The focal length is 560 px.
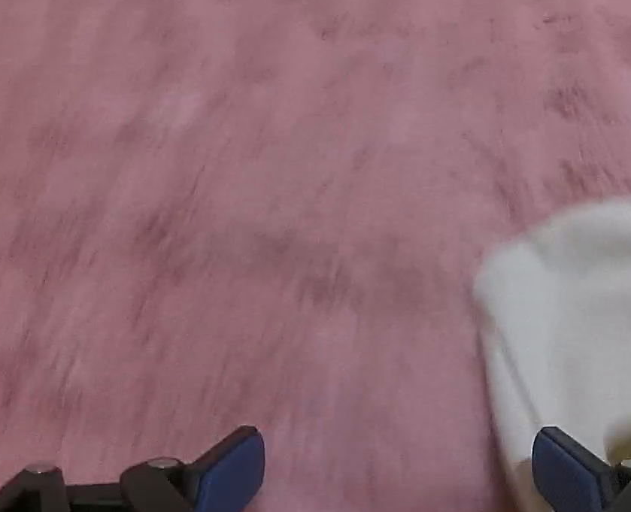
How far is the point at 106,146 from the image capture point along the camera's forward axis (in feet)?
0.991

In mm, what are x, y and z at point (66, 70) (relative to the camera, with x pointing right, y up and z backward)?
(-195, 145, -388)

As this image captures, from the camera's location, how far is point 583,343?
0.557 ft

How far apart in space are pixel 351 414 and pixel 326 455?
0.053 ft

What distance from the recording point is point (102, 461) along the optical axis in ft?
0.591

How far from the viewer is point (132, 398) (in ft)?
0.638

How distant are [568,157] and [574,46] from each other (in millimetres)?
113

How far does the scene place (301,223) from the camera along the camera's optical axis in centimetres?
23.4

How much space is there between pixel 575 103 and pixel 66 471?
289 millimetres

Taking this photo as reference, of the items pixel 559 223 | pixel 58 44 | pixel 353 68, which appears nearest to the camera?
pixel 559 223

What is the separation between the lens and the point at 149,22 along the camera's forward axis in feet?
1.350

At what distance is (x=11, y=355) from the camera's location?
0.219 meters

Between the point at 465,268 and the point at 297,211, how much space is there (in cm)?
7.5

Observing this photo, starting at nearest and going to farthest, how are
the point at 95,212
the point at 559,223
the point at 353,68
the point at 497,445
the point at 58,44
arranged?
the point at 497,445, the point at 559,223, the point at 95,212, the point at 353,68, the point at 58,44

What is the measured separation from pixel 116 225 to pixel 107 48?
0.214 m

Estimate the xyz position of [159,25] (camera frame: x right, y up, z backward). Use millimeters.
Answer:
(-126, 181, -404)

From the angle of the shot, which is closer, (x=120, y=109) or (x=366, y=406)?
(x=366, y=406)

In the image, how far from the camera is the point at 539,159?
24.0cm

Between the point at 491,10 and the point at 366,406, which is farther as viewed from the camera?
the point at 491,10

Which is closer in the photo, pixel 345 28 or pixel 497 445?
pixel 497 445

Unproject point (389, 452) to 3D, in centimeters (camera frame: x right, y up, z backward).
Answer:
(2.2, -6.1, -16.6)

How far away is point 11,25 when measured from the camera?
510mm

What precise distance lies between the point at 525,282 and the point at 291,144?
134 millimetres
